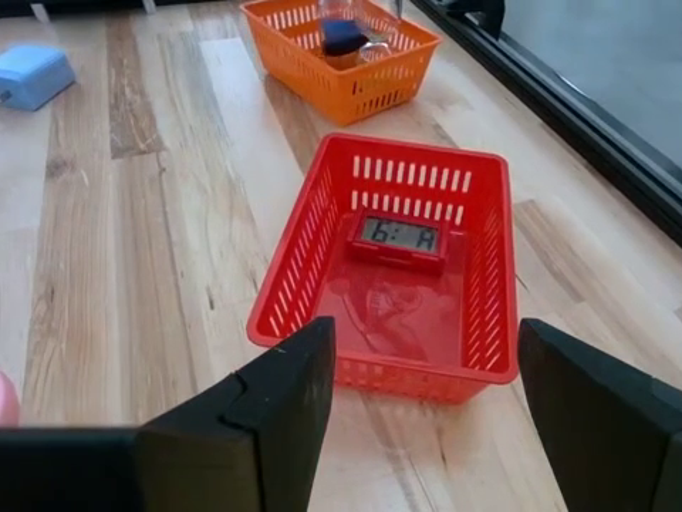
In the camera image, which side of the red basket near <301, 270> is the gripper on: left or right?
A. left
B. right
B.
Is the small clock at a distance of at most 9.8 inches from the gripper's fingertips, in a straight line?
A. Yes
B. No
A.
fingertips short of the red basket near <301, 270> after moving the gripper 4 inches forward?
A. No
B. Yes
B.
